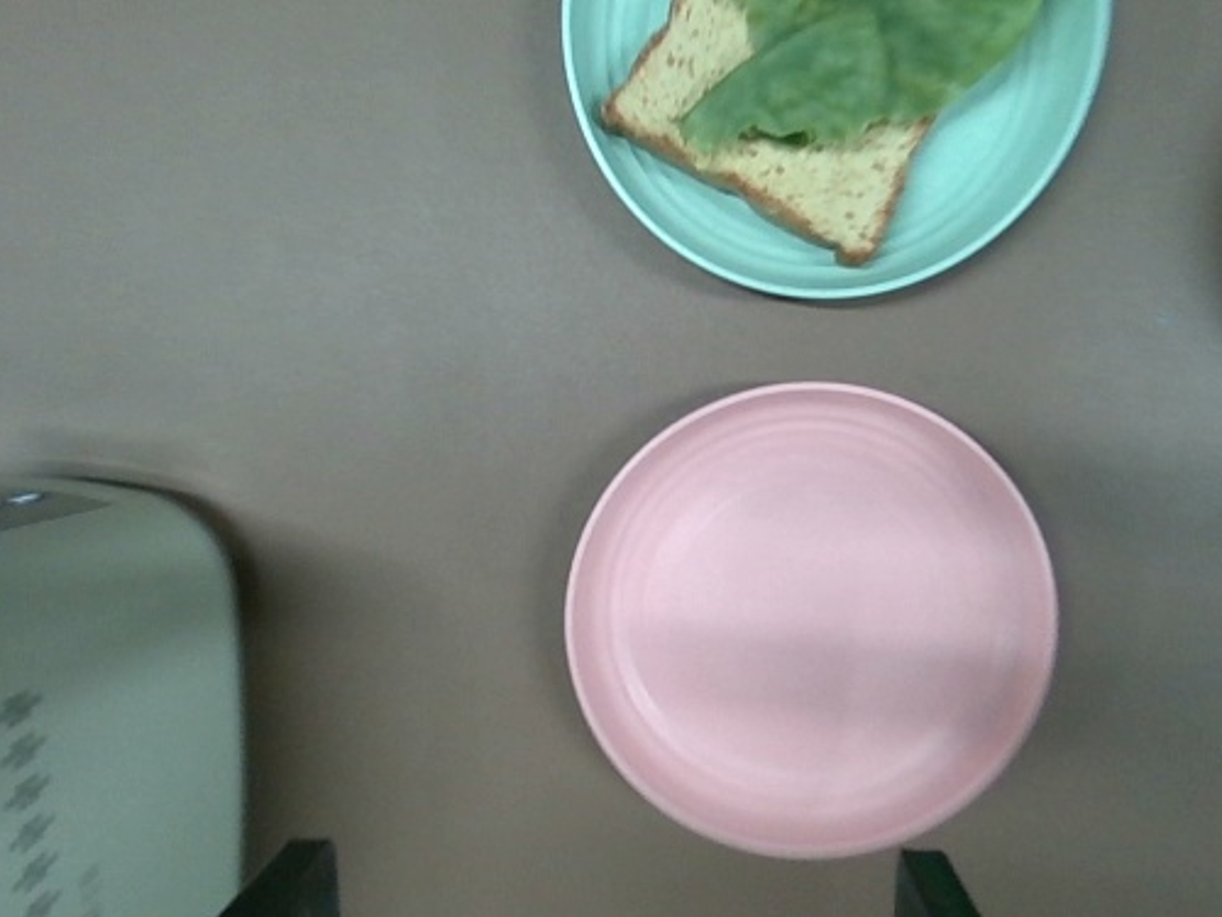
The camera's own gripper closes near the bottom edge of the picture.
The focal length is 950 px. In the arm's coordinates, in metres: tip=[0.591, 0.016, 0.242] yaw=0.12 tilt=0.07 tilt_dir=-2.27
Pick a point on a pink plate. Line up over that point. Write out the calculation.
Pink plate: pixel (812, 590)
Spot straight below the gripper: (684, 604)
Gap right in the image ≈ 0.055 m
Gap up in the image ≈ 0.005 m
Image right, in the arm's axes = (cos(yaw), sin(yaw)) = (cos(0.12), sin(0.12)) = (0.993, 0.120)
Image up, in the arm's axes = (-sin(yaw), cos(yaw)) = (-0.120, 0.993)
Move = gap right · image right + gap up · image up = 0.055 · (0.993, 0.120) + 0.005 · (-0.120, 0.993) = (0.054, 0.012) m
Goal = tip + move = (0.591, 0.016) + (0.054, 0.012) = (0.645, 0.028) m
Length of the move = √(0.054² + 0.012²) = 0.055 m
Already lined up (within 0.02 m)? 0.055 ≥ 0.02, so no
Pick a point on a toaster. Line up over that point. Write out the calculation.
Toaster: pixel (64, 629)
Spot straight below the gripper: (684, 604)
Gap right in the image ≈ -0.194 m
Gap up in the image ≈ 0.018 m (measured parallel to the ground, though from here the point appears below the landing spot)
Image right, in the arm's axes = (cos(yaw), sin(yaw)) = (cos(0.12), sin(0.12)) = (0.993, 0.120)
Image up, in the arm's axes = (-sin(yaw), cos(yaw)) = (-0.120, 0.993)
Move = gap right · image right + gap up · image up = -0.194 · (0.993, 0.120) + 0.018 · (-0.120, 0.993) = (-0.195, -0.005) m
Goal = tip + move = (0.591, 0.016) + (-0.195, -0.005) = (0.396, 0.011) m
Length of the move = √((-0.195)² + (-0.005)²) = 0.195 m
Already lined up (within 0.02 m)? 0.195 ≥ 0.02, so no
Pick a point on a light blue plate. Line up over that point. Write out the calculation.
Light blue plate: pixel (993, 152)
Spot straight below the gripper: (684, 604)
Gap right in the image ≈ 0.124 m
Gap up in the image ≈ 0.179 m
Image right, in the arm's axes = (cos(yaw), sin(yaw)) = (cos(0.12), sin(0.12)) = (0.993, 0.120)
Image up, in the arm's axes = (-sin(yaw), cos(yaw)) = (-0.120, 0.993)
Move = gap right · image right + gap up · image up = 0.124 · (0.993, 0.120) + 0.179 · (-0.120, 0.993) = (0.102, 0.193) m
Goal = tip + move = (0.591, 0.016) + (0.102, 0.193) = (0.693, 0.209) m
Length of the move = √(0.102² + 0.193²) = 0.218 m
Already lined up (within 0.02 m)? 0.218 ≥ 0.02, so no
